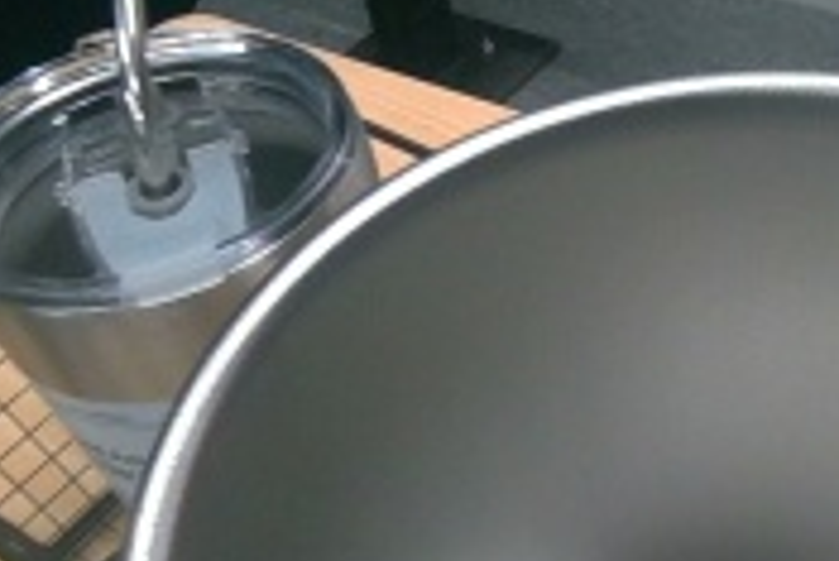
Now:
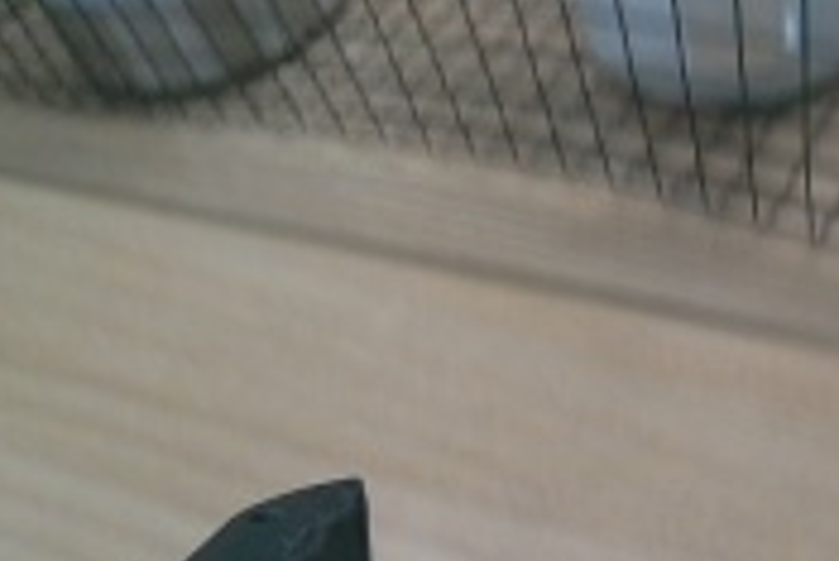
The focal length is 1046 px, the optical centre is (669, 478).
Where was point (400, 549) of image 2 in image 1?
out of view
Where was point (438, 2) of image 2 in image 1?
out of view
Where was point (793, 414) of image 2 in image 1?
out of view
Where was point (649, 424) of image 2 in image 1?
out of view
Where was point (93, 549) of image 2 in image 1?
out of view
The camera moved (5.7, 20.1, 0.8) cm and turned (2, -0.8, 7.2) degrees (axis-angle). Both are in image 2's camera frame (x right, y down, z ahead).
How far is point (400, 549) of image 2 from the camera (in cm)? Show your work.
Same point in image 1: out of view, so can't triangulate
Estimated depth ≈ 19.6 cm
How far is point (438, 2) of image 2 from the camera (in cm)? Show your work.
Same point in image 1: out of view, so can't triangulate
Estimated depth ≈ 32.1 cm
